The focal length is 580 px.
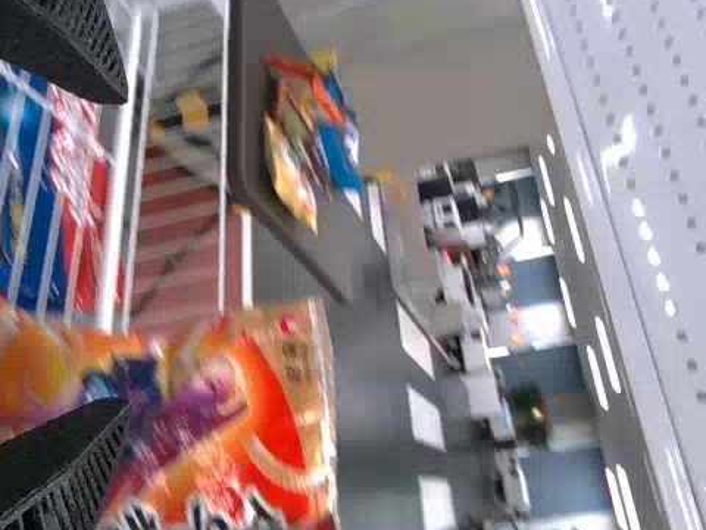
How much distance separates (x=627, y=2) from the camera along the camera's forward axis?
395 millimetres

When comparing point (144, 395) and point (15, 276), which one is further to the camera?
point (15, 276)

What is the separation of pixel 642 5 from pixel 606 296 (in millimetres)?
216

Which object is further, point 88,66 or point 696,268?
point 696,268

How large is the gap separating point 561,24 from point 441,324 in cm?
678.5

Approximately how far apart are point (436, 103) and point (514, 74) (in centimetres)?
30.2

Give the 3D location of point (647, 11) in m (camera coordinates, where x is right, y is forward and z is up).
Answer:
(0.203, 0.388, 0.175)

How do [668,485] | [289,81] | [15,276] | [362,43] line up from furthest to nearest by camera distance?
1. [362,43]
2. [289,81]
3. [15,276]
4. [668,485]

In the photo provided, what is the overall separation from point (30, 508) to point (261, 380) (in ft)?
0.72

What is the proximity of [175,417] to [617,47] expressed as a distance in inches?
14.25

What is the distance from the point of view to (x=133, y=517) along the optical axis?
27.6 centimetres

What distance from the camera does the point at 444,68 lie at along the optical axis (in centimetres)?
207.2

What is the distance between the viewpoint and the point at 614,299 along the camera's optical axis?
327 mm

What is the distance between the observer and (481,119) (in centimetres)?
226.2

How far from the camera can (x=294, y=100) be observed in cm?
137.3

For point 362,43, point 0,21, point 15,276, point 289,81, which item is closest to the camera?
point 0,21

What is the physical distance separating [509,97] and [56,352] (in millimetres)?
2126

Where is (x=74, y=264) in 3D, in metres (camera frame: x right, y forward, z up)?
(-0.211, 0.440, 0.001)

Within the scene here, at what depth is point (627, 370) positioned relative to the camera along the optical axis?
31.2 centimetres

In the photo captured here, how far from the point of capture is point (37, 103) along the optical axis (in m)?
0.43

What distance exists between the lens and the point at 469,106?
2208 millimetres

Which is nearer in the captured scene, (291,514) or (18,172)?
(291,514)

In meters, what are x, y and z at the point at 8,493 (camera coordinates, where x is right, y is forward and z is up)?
(-0.062, 0.105, -0.041)
